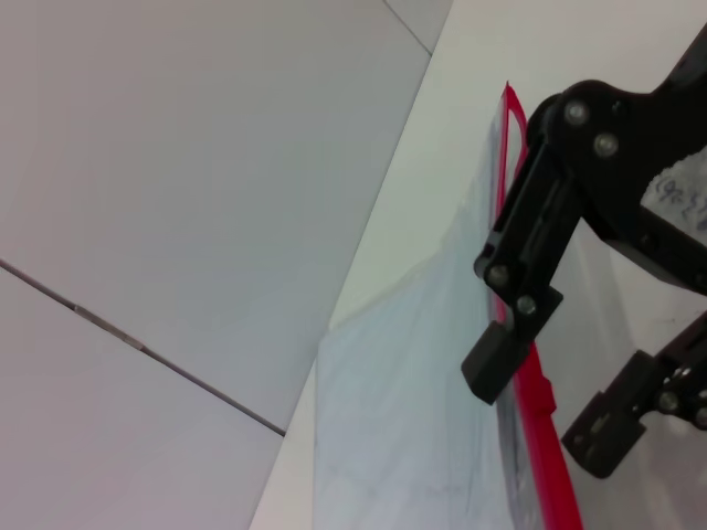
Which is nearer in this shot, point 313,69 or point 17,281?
point 17,281

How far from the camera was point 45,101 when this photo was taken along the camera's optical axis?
0.371 m

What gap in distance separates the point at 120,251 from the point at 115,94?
94 mm

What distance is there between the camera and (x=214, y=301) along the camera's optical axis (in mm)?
437

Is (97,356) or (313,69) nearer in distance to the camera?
(97,356)

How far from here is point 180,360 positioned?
41.5cm

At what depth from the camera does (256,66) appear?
486mm

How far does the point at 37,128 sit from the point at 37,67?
0.111ft

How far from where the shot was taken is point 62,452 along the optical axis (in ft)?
1.184

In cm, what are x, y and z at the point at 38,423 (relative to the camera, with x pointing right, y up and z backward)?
(-16.0, -8.1, -35.3)

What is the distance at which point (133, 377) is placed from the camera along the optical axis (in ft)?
1.288

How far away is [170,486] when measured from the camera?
0.403 metres

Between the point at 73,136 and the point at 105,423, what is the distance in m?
0.162

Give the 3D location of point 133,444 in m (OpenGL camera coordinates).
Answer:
(-0.122, -0.101, -0.389)

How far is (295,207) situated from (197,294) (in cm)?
11.1

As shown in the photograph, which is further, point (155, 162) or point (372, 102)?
point (372, 102)

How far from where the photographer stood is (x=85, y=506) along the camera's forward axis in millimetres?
366
